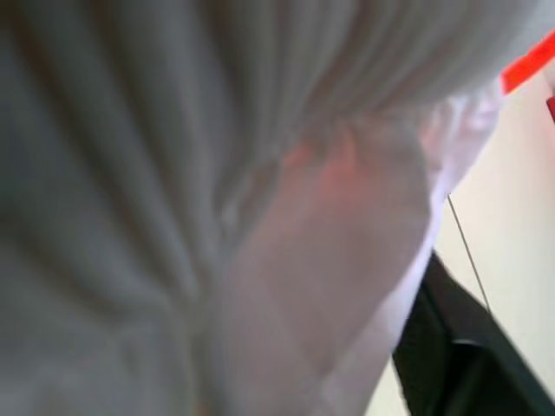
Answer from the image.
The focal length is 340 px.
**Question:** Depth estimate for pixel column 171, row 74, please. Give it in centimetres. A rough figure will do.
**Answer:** About 8 cm from the camera.

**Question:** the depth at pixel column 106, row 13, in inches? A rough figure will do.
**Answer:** Maybe 3 in.

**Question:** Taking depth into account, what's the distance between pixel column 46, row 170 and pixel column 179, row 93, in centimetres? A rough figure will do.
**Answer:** About 4 cm, straight-line.

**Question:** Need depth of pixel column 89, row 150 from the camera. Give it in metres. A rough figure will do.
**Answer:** Its depth is about 0.08 m.

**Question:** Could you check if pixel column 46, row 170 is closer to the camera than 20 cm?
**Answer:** yes

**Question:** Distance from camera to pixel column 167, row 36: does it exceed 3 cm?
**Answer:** yes

